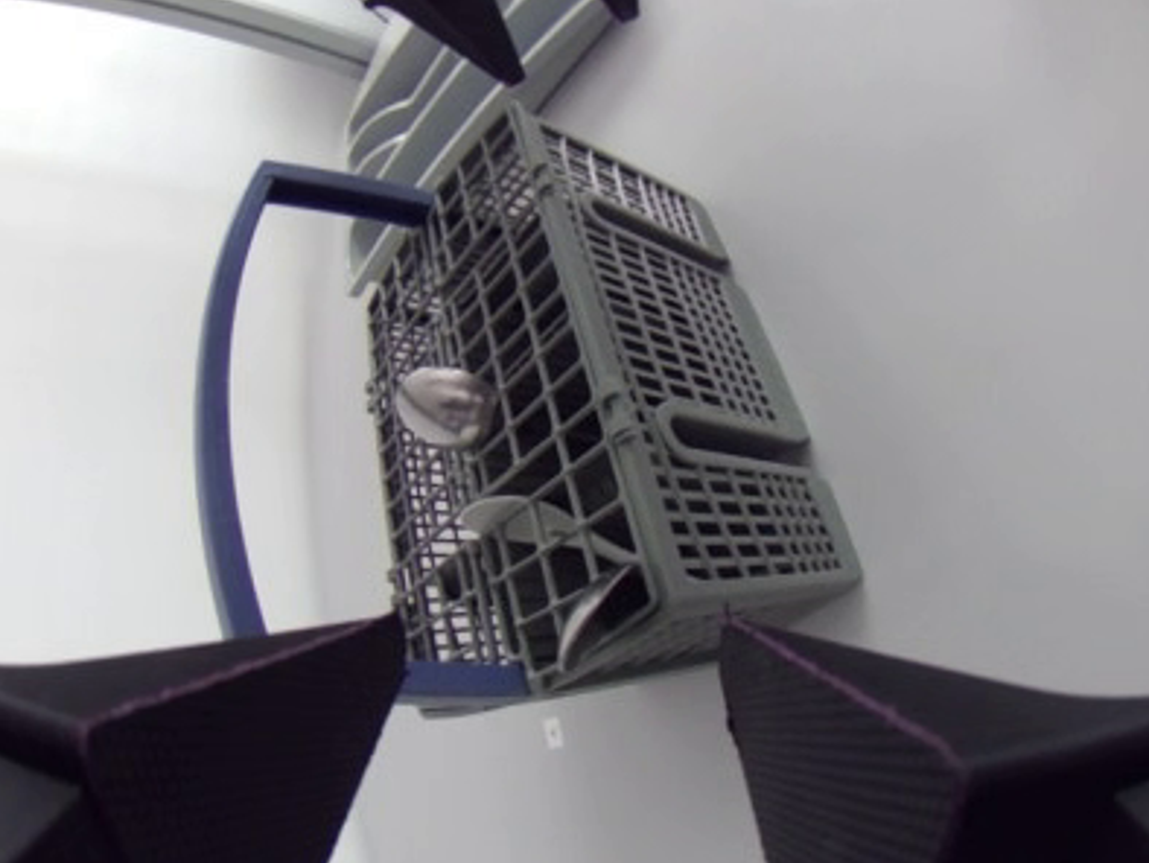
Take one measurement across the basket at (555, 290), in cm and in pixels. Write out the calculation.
True size ≈ 17.5 cm
Edge pixels: (384, 470), (756, 324)
Apparent size = √((756 − 384)² + (470 − 324)²) = 400 px
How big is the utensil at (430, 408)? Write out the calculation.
True size ≈ 3.4 cm
Edge pixels: (395, 408), (494, 408)
Apparent size = 494 − 395 = 99 px
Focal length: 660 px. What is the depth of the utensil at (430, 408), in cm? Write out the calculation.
Distance from the camera = focal length × true size ÷ apparent size = 660 × 3.4 ÷ 99 = 22.7 cm
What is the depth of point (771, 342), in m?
0.285
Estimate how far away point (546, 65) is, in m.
0.404
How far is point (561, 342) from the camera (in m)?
0.203
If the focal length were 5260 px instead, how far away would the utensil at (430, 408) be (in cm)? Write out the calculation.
Distance from the camera = focal length × true size ÷ apparent size = 5260 × 3.4 ÷ 99 = 180.6 cm
